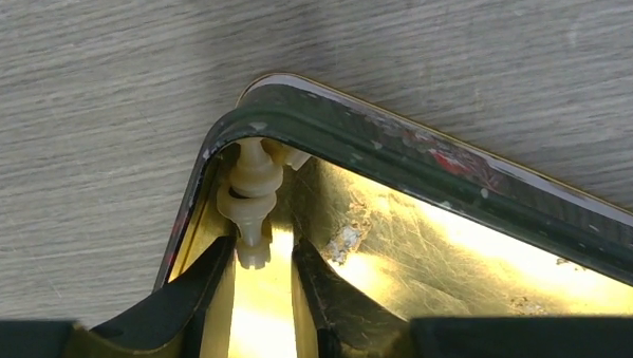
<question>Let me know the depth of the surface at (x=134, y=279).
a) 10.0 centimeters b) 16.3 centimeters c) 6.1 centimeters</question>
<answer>b)</answer>
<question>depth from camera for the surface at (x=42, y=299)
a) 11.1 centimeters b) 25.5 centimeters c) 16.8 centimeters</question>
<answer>c)</answer>
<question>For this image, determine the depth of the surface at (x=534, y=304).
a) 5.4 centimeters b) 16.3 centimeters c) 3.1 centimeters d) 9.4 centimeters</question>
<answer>b)</answer>
